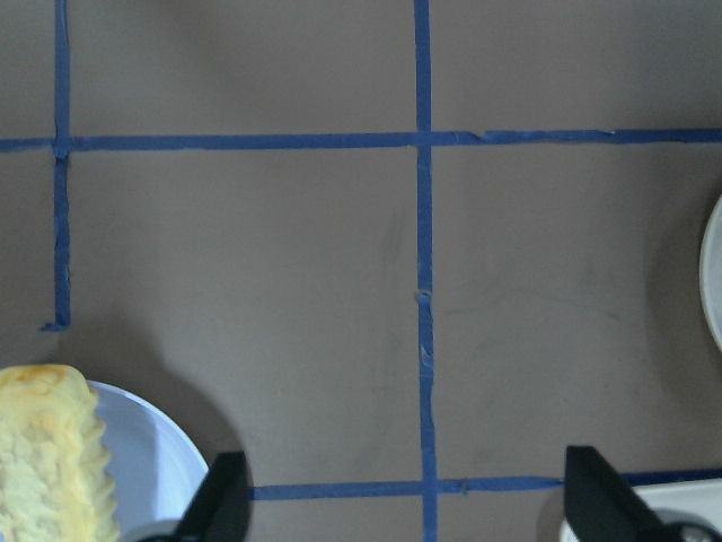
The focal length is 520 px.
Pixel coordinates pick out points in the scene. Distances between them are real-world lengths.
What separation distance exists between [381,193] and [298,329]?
10.8cm

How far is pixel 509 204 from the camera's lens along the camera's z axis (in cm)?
36.0

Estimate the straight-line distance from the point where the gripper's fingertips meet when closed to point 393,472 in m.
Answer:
0.21

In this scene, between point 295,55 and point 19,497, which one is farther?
point 295,55

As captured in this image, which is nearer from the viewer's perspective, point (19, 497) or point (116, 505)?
point (19, 497)

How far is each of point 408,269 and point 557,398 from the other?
0.14 meters

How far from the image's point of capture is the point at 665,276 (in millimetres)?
363

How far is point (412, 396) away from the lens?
1.174ft

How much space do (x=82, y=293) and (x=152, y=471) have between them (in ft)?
0.42

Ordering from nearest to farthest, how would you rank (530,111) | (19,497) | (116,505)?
(19,497), (116,505), (530,111)

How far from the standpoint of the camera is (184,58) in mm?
352

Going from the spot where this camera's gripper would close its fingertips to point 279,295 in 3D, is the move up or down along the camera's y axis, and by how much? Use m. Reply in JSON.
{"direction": "up", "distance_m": 0.041}

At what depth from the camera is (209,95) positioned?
35.3 cm

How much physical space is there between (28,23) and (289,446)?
1.095 feet

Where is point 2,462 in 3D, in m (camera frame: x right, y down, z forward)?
(-0.201, 0.107, 0.291)

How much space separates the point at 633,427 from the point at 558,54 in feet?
0.86

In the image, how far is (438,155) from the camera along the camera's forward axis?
35.8 centimetres

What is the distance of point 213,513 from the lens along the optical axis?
11.4 cm

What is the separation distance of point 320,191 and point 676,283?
254 millimetres

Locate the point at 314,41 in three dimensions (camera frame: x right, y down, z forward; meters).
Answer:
(-0.033, -0.155, 0.355)

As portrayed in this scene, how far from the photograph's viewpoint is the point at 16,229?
0.35 meters

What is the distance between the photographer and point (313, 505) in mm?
356

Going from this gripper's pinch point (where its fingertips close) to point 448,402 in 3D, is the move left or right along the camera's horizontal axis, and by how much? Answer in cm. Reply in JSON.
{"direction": "right", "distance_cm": 4.6}

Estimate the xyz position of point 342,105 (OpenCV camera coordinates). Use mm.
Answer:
(-14, -112, 356)

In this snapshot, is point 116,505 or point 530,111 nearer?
point 116,505

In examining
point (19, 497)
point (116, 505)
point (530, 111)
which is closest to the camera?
point (19, 497)

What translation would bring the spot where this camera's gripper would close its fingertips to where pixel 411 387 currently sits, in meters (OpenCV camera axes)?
(0.021, 0.022, 0.198)
